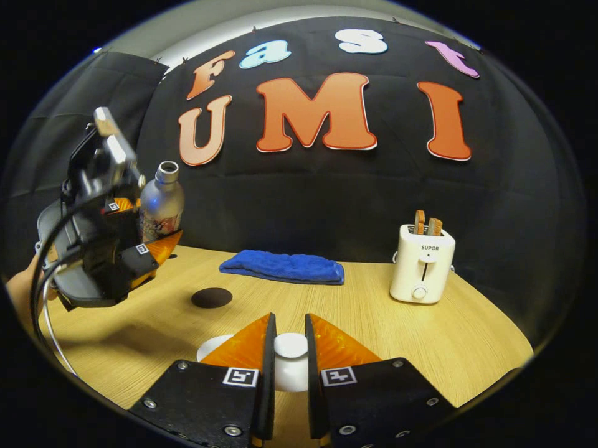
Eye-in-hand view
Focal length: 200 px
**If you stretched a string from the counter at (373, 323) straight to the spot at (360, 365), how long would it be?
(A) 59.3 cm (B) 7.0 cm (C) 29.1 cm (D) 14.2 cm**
C

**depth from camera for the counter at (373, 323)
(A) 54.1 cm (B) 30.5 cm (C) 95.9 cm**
B

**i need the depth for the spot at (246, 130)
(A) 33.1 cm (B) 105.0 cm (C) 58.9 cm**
C

